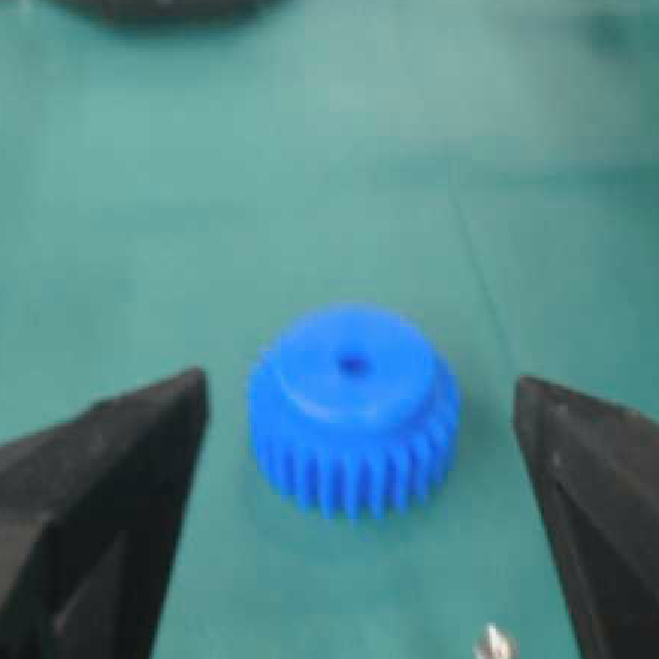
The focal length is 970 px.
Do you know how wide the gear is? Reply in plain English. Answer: The span of the gear from edge to edge is 76 mm.
